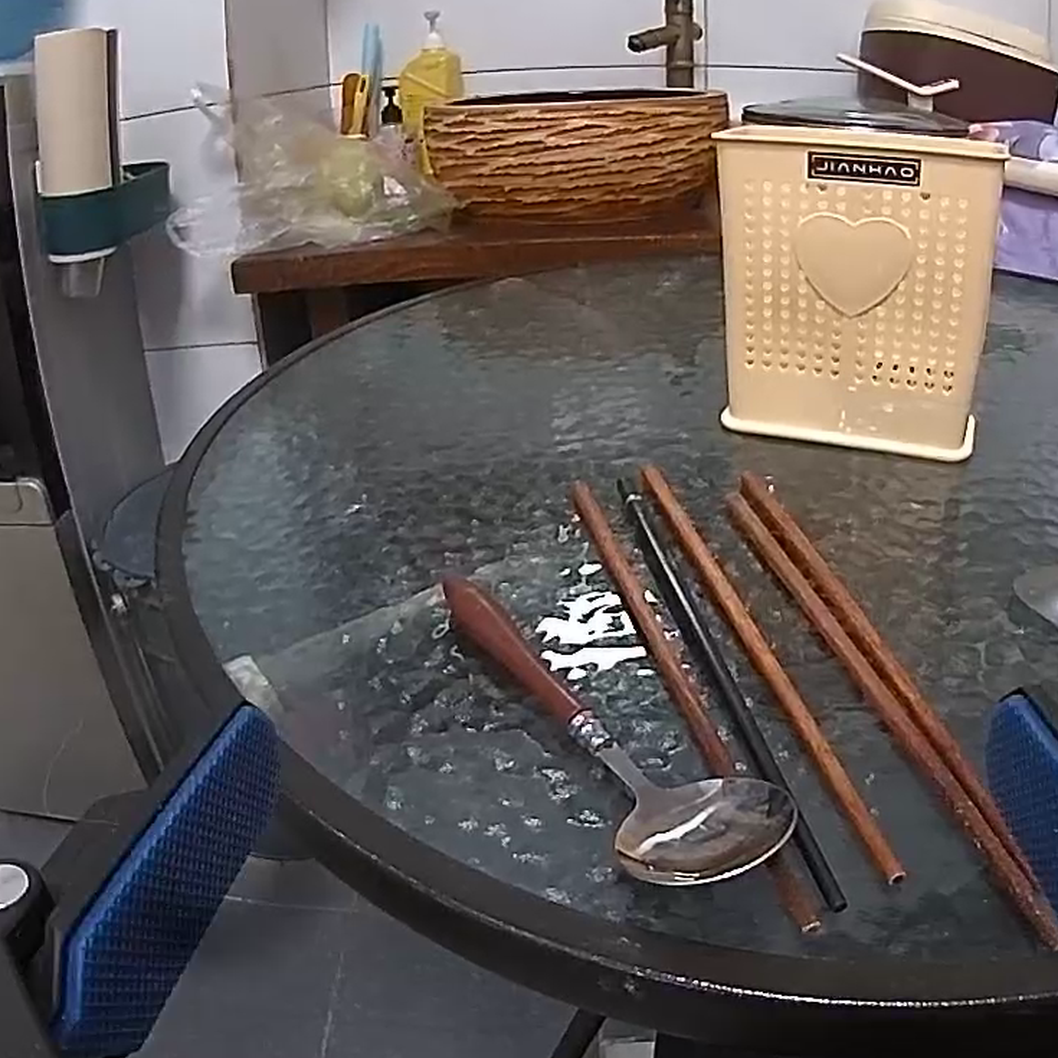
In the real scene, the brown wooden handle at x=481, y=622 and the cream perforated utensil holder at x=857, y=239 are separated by 24.7 centimetres, point to point.
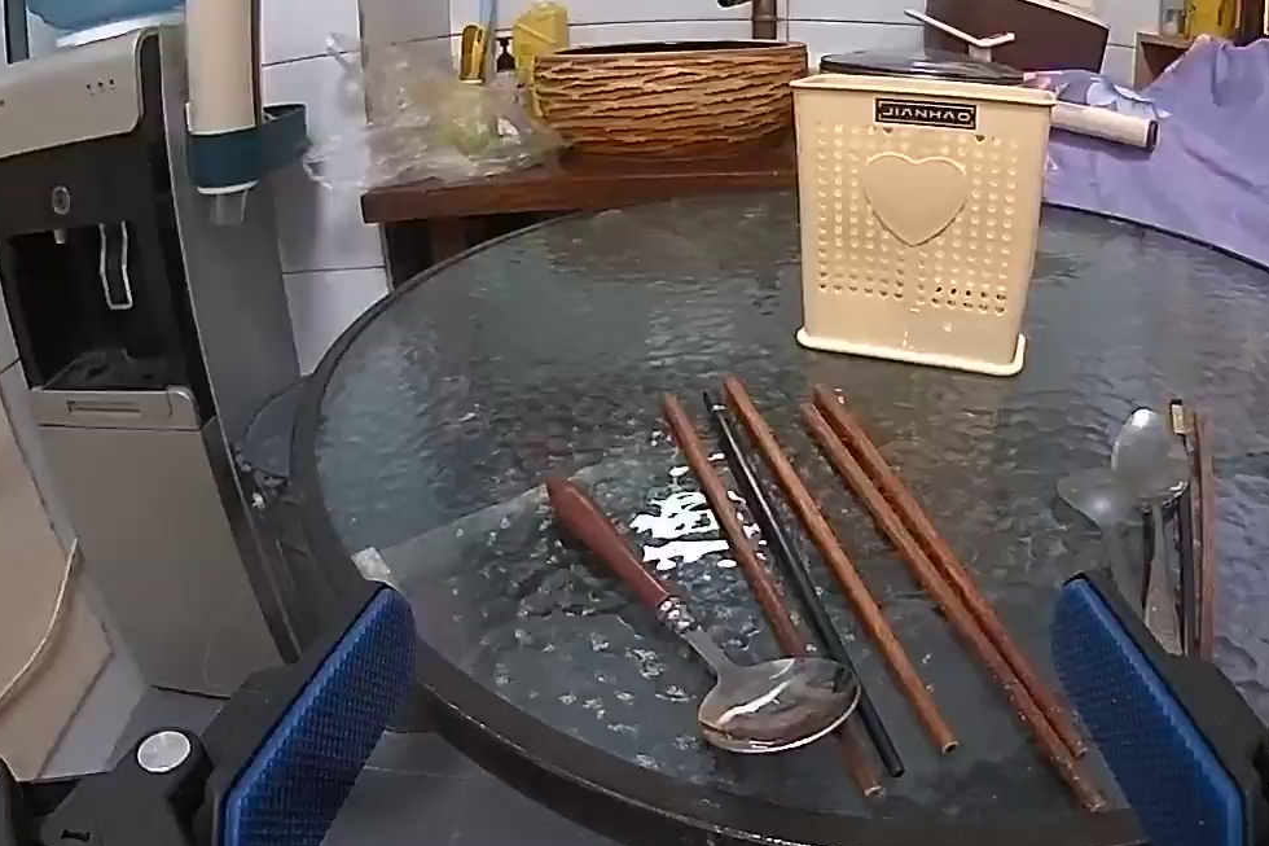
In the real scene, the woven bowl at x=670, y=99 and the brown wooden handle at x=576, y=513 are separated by 73.3 centimetres, point to point.
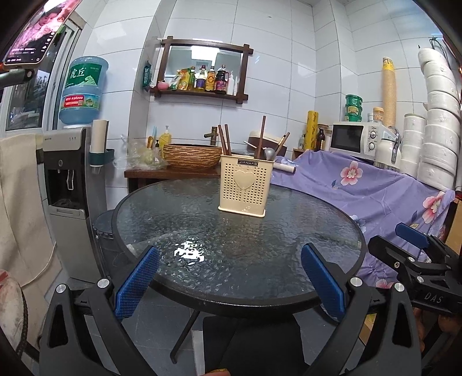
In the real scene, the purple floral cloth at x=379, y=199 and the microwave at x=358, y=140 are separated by 48.7 centimetres, point to point.
